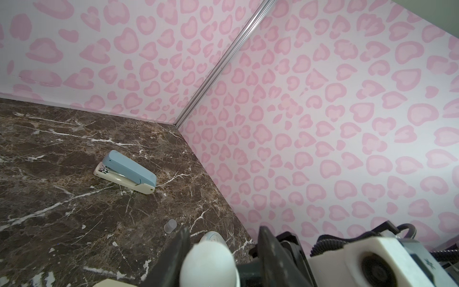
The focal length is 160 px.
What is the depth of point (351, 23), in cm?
60.8
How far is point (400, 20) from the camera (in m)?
0.55
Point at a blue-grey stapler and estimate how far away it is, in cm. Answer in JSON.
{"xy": [117, 168], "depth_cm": 40.5}
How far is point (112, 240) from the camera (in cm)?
33.8
